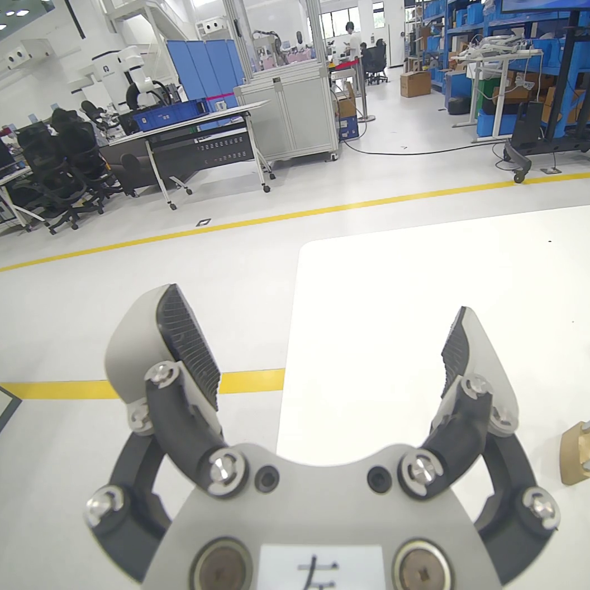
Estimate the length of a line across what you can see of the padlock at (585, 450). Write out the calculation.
Actual size ~ 4.4 cm
Edge pixels: (585, 422), (585, 480)
Size in pixels = 480 - 422 = 58 px
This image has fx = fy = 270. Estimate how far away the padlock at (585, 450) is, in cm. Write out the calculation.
Distance = focal length * actual size / size in pixels = 270 * 4.4 / 58 = 20.5 cm
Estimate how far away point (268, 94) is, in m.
2.716
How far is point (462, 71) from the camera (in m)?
3.736
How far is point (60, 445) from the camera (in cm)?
104.3
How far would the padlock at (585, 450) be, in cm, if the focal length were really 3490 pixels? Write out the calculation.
Distance = focal length * actual size / size in pixels = 3490 * 4.4 / 58 = 264.8 cm
